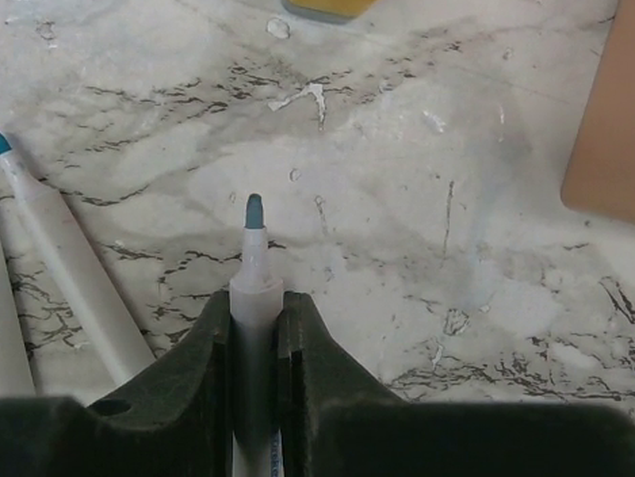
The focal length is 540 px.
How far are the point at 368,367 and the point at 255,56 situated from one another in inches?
3.87

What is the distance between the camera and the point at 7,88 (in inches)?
5.23

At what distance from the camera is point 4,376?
0.138 metres

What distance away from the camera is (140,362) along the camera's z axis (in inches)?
5.74

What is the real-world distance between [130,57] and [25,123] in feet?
0.108

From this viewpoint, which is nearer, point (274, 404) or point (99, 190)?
point (274, 404)

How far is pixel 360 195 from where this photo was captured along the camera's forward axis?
0.510ft

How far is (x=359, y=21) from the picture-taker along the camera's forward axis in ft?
0.477

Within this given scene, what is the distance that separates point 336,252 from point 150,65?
7.3cm

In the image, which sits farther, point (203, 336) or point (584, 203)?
point (584, 203)

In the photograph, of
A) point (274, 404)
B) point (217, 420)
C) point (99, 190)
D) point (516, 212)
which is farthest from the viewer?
point (516, 212)

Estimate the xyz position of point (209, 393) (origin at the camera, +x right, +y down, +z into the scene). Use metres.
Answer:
(-0.017, 0.024, 0.080)

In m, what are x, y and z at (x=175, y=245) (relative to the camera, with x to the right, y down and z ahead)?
(-0.040, 0.002, 0.149)

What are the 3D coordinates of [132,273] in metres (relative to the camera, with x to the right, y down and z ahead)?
(-0.053, 0.010, 0.148)

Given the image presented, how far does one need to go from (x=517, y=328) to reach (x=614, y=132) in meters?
0.065

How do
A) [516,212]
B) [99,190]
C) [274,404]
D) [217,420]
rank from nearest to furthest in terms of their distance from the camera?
[217,420] → [274,404] → [99,190] → [516,212]

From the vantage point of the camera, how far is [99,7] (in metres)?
0.133

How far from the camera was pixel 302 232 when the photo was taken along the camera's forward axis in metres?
0.155

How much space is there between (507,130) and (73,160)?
0.404 ft

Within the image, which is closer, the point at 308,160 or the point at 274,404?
the point at 274,404

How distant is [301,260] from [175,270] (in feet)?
0.119

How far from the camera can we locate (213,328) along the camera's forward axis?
111 mm

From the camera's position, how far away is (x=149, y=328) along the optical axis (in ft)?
0.500
